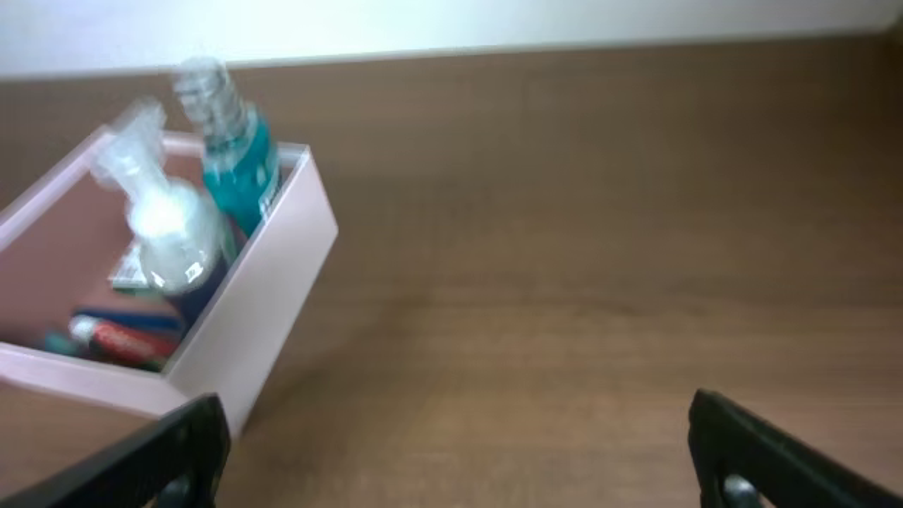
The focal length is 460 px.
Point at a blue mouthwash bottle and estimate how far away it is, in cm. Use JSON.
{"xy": [243, 181], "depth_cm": 29.3}
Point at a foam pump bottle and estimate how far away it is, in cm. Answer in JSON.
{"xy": [174, 218], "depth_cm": 26.5}
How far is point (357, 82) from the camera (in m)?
0.584
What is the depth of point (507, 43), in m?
0.615
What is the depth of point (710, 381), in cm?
30.9
